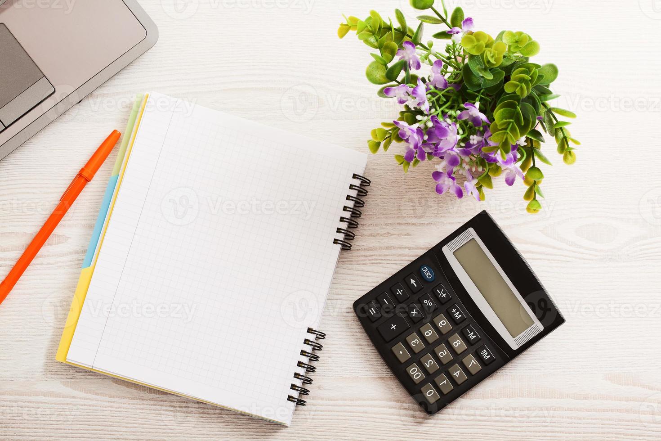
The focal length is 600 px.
(1) Tell me the distance from the camera to the calculator keypad seen at (428, 336).
1: 17.4 inches
2: 9.5 inches
3: 32.0 inches
4: 58.6 inches
Solution: 1
(2) I want to know how far the calculator keypad seen at (428, 336) is from the spiral wire binding seen at (344, 246).
1: 6.4 inches
2: 3.5 inches
Solution: 2
(3) How far from the camera would you say the spiral notebook is?
1: 30.2 inches
2: 10.4 inches
3: 17.8 inches
4: 6.1 inches
Solution: 3
(4) What depth would a depth sensor at the camera report for the spot at (448, 90)?
1: 23.4 inches
2: 14.7 inches
Solution: 2
(5) The calculator display screen — depth?
1: 11.8 inches
2: 17.4 inches
Solution: 2
(6) I'd like the distance from the camera to the black calculator.
1: 8.6 inches
2: 17.5 inches
Solution: 2
